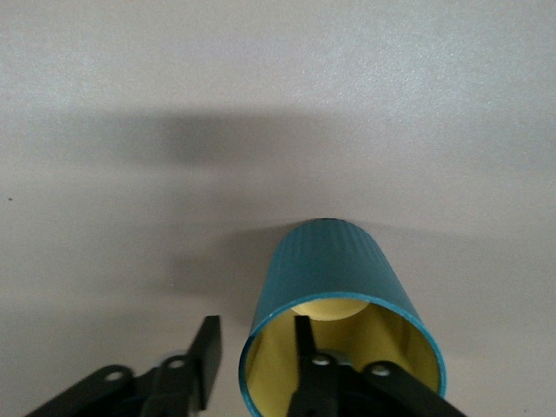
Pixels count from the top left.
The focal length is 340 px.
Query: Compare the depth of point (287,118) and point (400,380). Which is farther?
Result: Point (287,118)
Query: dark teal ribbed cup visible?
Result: Yes
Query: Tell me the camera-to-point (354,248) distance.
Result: Approx. 17.2 centimeters
